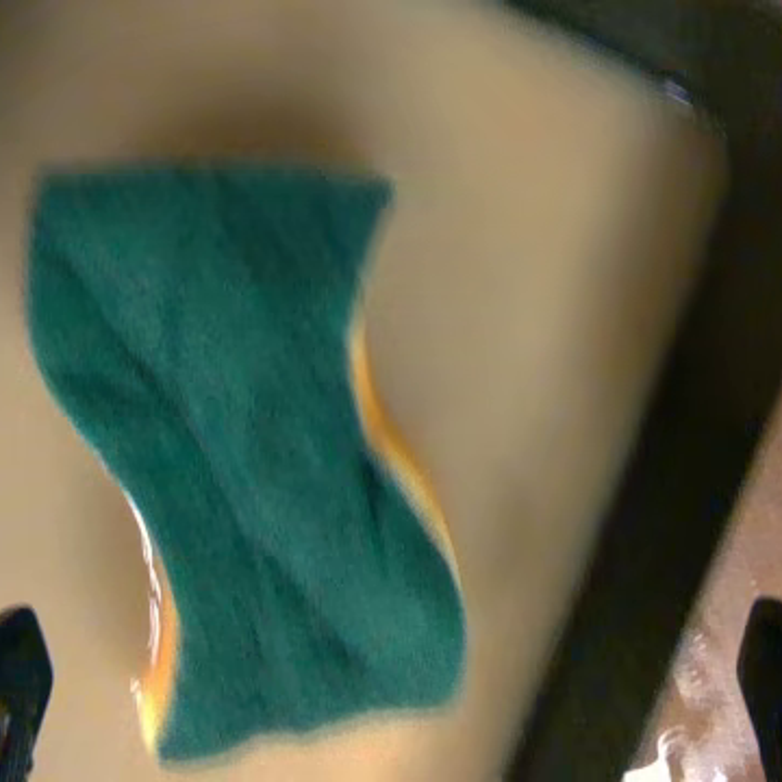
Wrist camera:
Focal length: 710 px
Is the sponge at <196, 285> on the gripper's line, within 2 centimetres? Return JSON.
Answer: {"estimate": false}
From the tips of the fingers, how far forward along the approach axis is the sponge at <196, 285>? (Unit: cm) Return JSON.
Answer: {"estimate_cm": 6.6}
